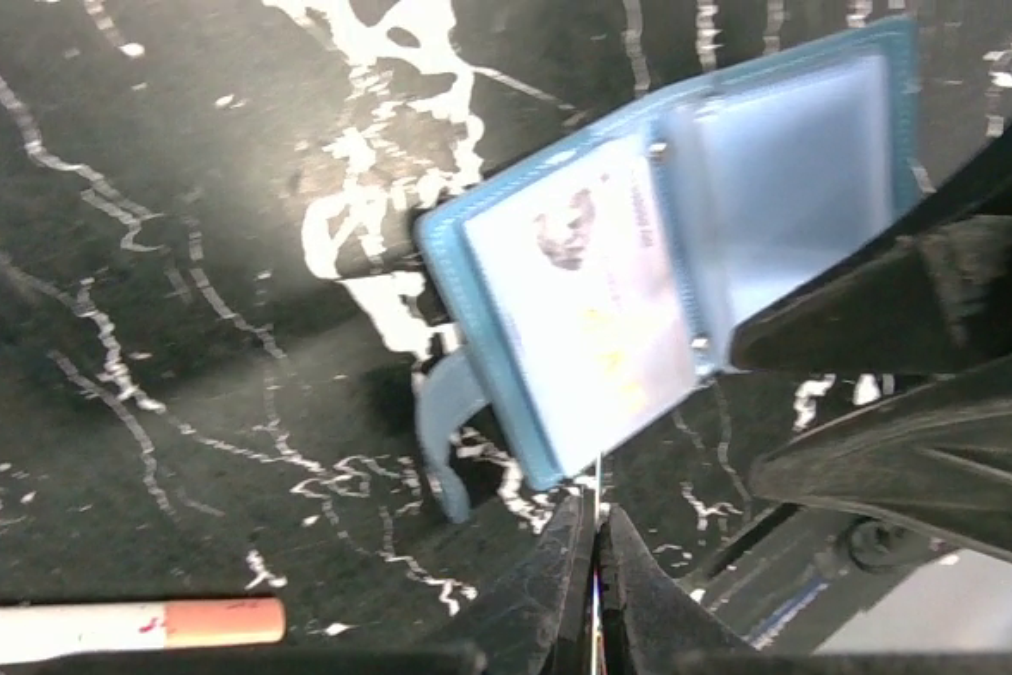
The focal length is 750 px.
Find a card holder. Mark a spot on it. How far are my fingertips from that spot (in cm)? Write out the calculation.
Where the fingertips would meet: pixel (592, 509), depth ~ 14.9 cm
Card holder: pixel (785, 191), depth ~ 24.9 cm
Ahead = object depth - fingertip depth = 24.9 - 14.9 = 10.0 cm
Right of the fingertips ~ 6.3 cm
Down from the fingertips ~ -9.4 cm
Straight-line distance = sqrt(ahead**2 + right**2 + down**2) = sqrt(10.0**2 + 6.3**2 + (-9.4)**2) = 15.1 cm
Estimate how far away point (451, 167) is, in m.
0.192
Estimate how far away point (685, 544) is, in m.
0.323
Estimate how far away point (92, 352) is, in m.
0.164
